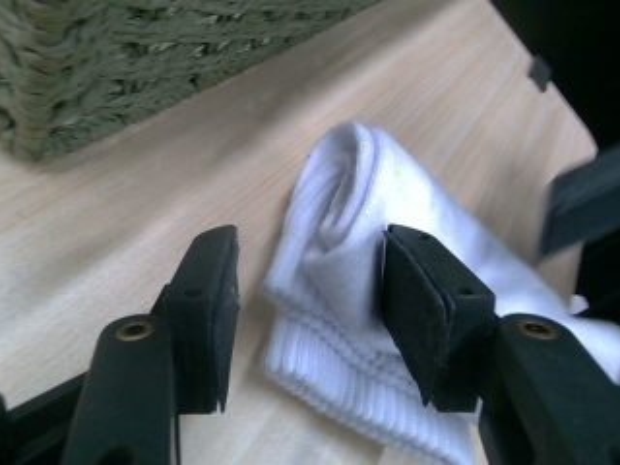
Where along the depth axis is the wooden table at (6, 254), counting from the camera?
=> roughly 9.1 cm
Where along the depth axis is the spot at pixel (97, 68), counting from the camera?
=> roughly 8.6 cm
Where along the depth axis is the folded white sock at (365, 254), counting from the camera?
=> roughly 9.7 cm
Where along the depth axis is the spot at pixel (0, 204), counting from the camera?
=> roughly 9.4 cm
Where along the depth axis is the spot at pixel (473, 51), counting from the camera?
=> roughly 30.4 cm
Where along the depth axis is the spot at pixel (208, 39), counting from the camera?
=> roughly 11.6 cm
